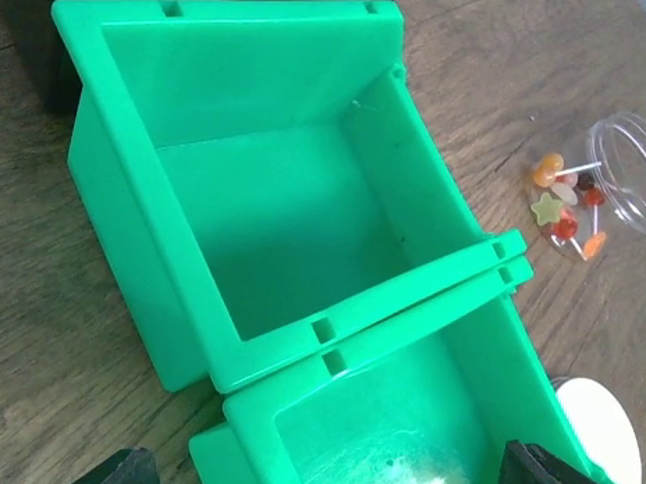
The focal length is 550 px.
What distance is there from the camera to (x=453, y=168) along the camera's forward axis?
34.9 centimetres

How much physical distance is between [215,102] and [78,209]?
0.07 m

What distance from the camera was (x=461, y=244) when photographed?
0.868 feet

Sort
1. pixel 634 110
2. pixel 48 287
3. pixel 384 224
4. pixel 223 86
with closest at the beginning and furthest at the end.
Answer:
pixel 48 287 → pixel 223 86 → pixel 384 224 → pixel 634 110

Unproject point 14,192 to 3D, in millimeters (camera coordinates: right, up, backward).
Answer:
(-117, 19, -208)

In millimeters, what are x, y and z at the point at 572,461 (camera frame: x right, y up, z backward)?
(117, -102, -245)

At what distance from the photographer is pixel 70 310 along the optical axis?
0.20m

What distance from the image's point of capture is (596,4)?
1.862 ft

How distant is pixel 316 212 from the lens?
275mm

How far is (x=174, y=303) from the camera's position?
16.8 centimetres

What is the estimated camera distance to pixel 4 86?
0.729ft

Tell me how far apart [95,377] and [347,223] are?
0.14 meters

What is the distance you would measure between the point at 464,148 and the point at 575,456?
20.2 centimetres

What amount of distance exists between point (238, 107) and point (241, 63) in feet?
0.11

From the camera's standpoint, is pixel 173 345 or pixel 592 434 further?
pixel 592 434

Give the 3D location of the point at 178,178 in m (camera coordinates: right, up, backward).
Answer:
(-0.063, 0.027, -0.242)

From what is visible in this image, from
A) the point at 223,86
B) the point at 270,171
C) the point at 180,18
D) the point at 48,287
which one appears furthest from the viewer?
the point at 270,171

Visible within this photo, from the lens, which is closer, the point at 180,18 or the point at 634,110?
the point at 180,18

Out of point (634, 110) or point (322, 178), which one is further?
point (634, 110)

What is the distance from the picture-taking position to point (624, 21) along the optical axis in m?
0.59

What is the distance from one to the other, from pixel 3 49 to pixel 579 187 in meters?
0.36

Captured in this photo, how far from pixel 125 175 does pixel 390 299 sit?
8.7cm

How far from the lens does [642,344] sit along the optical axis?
1.263 feet
